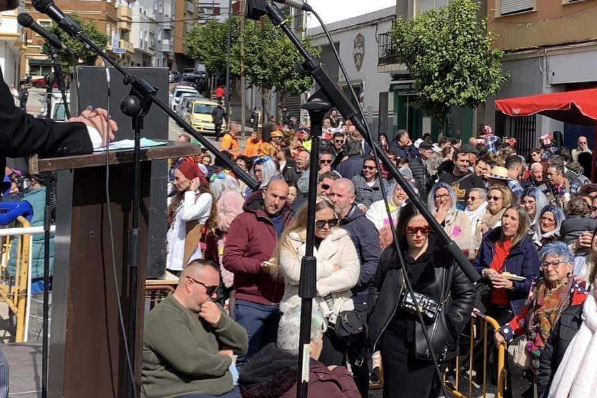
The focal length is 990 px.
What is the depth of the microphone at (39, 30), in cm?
415.6
